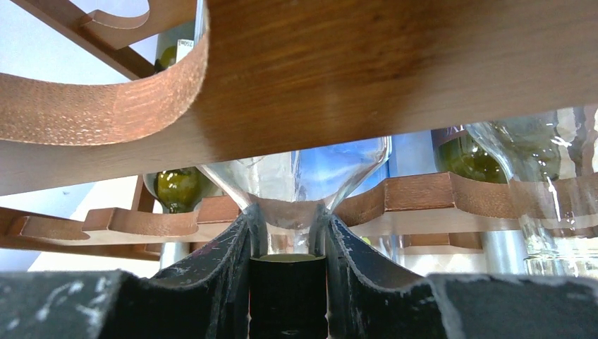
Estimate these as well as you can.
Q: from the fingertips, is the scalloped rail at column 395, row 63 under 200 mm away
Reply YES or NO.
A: YES.
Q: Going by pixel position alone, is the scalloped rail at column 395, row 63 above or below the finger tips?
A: Above.
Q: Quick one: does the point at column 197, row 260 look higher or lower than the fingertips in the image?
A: Lower.
